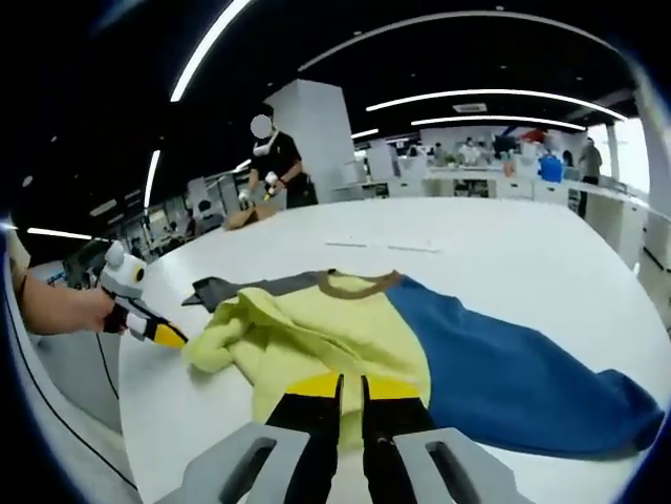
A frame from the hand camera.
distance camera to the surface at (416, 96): 142 in
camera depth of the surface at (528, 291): 9 in
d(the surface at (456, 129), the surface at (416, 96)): 62 in
